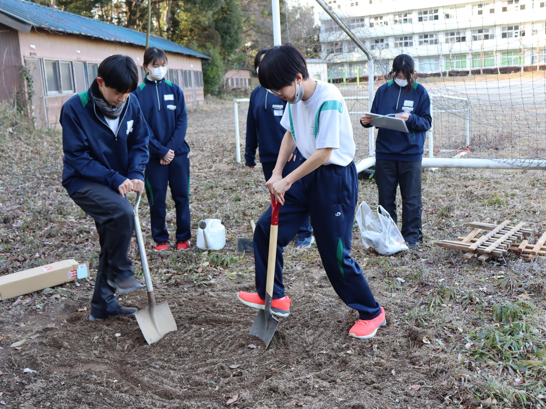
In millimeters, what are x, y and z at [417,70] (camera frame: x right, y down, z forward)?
(1603, -1497, 5490)

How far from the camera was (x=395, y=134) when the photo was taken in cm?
471

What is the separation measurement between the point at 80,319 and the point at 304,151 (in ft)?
7.17

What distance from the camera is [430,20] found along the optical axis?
648 cm

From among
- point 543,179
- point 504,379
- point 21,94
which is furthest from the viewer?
point 21,94

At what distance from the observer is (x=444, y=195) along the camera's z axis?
21.8 ft

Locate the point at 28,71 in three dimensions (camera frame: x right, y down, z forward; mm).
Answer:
(-6870, -3727, 13795)

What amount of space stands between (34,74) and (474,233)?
13.6 meters

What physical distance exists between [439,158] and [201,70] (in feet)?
83.1

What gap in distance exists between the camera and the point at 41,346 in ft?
10.7

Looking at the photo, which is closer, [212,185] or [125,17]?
[212,185]

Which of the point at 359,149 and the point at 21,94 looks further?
the point at 21,94

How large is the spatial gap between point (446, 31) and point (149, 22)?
13129 millimetres

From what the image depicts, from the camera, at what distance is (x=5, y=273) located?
4.66 meters

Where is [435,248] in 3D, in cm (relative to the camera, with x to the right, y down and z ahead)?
(157, 43, 477)

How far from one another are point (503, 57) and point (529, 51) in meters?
0.29

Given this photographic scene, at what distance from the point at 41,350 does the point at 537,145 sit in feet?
28.9

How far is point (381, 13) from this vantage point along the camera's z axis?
22.5 feet

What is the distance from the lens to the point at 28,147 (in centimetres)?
1138

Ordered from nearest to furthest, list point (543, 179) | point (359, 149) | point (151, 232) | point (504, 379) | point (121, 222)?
1. point (504, 379)
2. point (121, 222)
3. point (151, 232)
4. point (543, 179)
5. point (359, 149)

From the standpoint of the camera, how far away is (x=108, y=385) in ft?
9.20

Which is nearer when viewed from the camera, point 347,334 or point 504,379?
point 504,379

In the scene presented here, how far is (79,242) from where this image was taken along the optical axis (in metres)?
5.56
